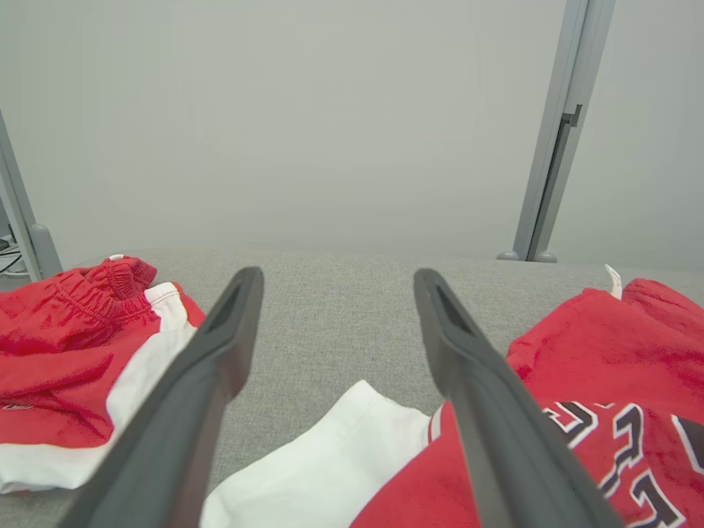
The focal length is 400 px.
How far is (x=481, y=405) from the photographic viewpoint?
0.227 ft

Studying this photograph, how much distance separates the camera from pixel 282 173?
70.2 centimetres

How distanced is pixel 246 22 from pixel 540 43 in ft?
1.462

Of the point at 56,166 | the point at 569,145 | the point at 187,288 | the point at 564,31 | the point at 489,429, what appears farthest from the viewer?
the point at 56,166

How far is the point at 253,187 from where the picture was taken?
2.362ft

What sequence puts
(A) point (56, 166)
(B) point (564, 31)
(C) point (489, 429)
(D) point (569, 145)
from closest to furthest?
(C) point (489, 429), (B) point (564, 31), (D) point (569, 145), (A) point (56, 166)

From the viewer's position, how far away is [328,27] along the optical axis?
0.587 m

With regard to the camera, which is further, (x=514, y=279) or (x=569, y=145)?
(x=569, y=145)

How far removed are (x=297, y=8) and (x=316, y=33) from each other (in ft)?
0.144

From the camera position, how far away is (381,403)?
0.754 feet

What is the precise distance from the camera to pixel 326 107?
640mm

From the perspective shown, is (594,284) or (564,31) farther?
(564,31)

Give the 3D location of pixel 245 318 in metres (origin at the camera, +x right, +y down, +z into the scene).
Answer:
(-0.023, 0.012, 0.086)

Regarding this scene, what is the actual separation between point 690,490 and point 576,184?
1.925ft

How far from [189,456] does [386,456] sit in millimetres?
176

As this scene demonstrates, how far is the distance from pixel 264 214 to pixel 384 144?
10.13 inches

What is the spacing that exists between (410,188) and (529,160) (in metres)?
0.199

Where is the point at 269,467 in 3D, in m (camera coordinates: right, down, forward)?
(-0.042, 0.105, 0.205)

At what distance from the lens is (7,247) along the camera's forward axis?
3.859 feet

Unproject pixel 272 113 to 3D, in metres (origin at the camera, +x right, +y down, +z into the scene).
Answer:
(-0.132, -0.253, 0.654)

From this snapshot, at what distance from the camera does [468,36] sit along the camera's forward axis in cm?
57.5

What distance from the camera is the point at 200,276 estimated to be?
0.401 meters

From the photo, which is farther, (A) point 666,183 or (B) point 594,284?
(A) point 666,183
